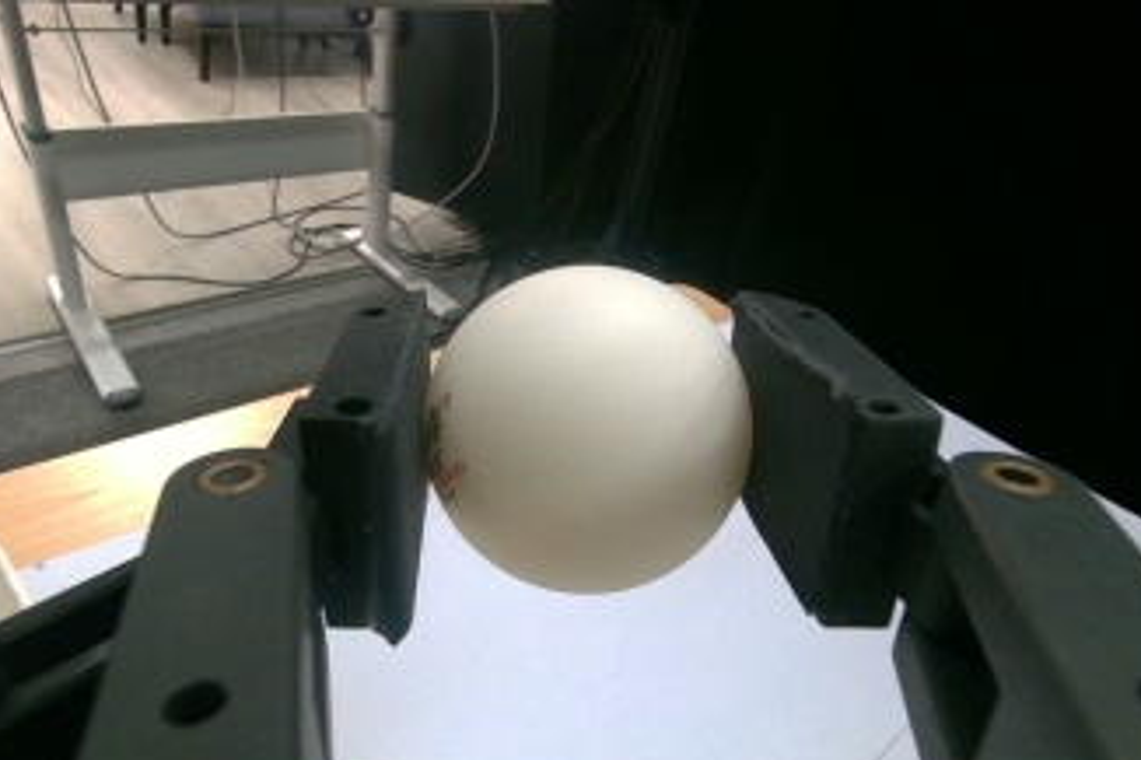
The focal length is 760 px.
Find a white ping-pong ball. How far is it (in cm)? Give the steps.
Location: (589, 418)
Edge pixels: (432, 429), (750, 429)
Apparent span = 750 - 432 = 318 px
Actual span ~ 4.3 cm
Distance = focal length * actual span / apparent span = 760 * 4.3 / 318 = 10.3 cm
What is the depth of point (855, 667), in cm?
38.6
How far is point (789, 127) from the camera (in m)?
1.451
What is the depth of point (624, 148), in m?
1.746
